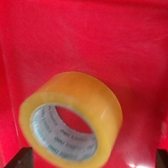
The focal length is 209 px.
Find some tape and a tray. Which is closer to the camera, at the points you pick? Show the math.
Tape: pixel (71, 120), depth: about 28.4 cm
Tray: pixel (98, 18), depth: about 20.8 cm
Comparison: 20.8 < 28.4
Closer to the camera: tray
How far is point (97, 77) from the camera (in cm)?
24.1
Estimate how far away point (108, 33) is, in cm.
21.2
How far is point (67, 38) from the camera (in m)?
0.229
